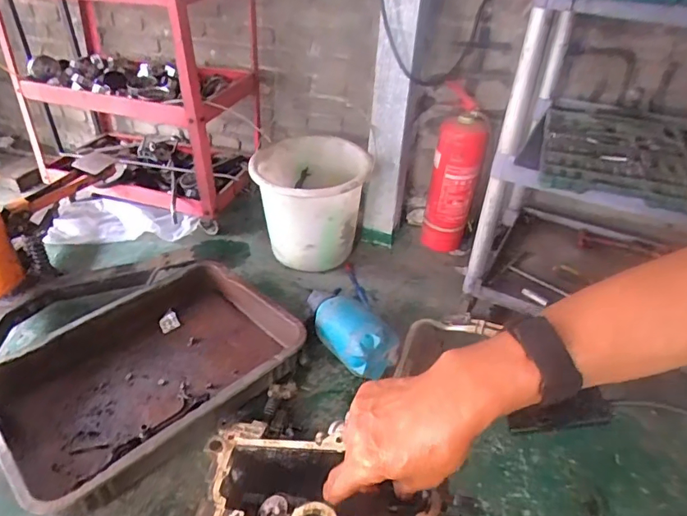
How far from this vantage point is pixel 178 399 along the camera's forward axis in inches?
47.19

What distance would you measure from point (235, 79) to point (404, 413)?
134.1cm

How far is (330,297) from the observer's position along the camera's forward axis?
4.034 ft

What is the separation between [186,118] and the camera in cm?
127.0

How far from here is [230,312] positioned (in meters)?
1.307

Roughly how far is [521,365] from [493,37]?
1.177 meters

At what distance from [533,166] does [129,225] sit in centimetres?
119.5

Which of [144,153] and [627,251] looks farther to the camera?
[144,153]

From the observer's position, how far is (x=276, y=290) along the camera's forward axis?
1407 millimetres

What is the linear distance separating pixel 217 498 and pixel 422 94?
1225 mm

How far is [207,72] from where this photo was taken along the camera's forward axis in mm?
1501

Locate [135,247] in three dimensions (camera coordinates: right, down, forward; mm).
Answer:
(-671, -33, 1535)

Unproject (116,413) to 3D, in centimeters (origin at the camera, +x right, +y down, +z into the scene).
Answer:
(-53.6, 36.7, 112.0)

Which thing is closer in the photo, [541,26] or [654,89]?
[541,26]

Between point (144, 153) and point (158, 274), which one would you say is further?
point (144, 153)

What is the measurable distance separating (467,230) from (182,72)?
3.119 ft

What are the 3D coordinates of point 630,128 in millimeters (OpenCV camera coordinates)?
(638, -289, 1158)

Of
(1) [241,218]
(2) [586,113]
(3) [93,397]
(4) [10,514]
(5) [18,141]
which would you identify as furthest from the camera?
(5) [18,141]

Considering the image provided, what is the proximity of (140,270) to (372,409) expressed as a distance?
3.786 feet

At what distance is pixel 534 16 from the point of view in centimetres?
88.1

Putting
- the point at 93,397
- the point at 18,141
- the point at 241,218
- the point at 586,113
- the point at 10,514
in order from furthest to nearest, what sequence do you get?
the point at 18,141 > the point at 241,218 > the point at 586,113 > the point at 93,397 > the point at 10,514

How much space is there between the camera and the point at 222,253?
5.097 ft

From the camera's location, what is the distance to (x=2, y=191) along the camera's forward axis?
1.601 meters
